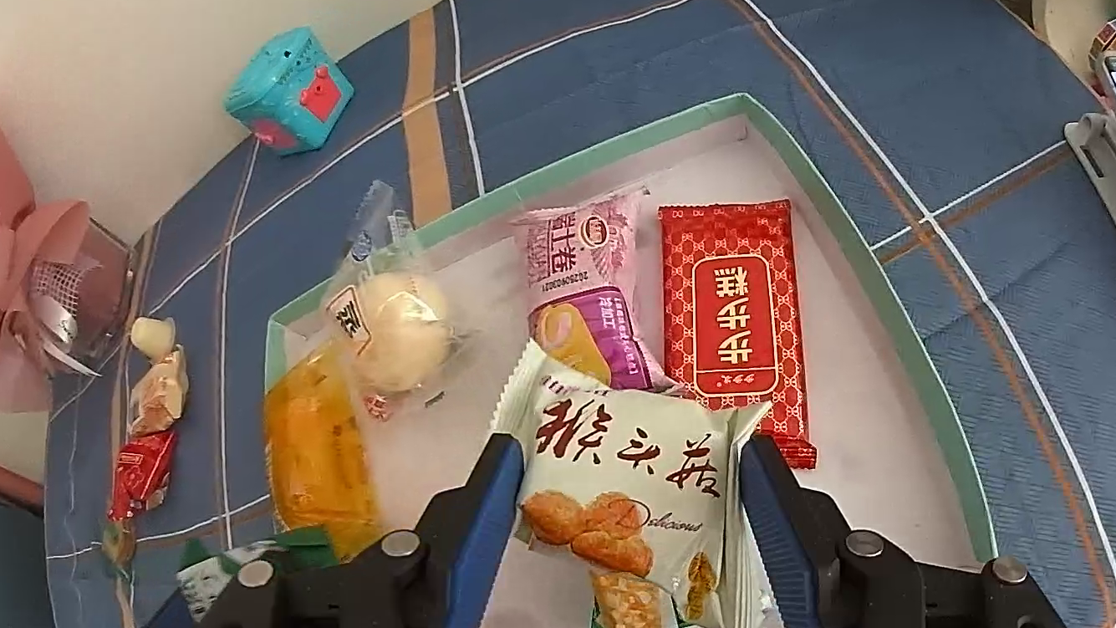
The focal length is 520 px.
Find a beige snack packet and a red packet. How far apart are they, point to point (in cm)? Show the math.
Beige snack packet: at (631, 487), depth ≈ 11.2 cm
Red packet: at (729, 268), depth ≈ 21.1 cm
Gap in the image plane ≈ 7.1 cm
Depth gap = 21.1 - 11.2 = 9.9 cm
Total distance = √(gap in the image plane² + depth gap²) = √(7.1² + 9.9²) = 12.2 cm
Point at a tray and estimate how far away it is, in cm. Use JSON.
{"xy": [896, 461], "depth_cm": 17.3}
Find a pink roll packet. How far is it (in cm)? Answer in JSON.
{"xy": [575, 250], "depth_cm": 20.1}
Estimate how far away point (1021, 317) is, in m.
0.180
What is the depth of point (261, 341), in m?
0.285
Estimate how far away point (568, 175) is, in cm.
24.0
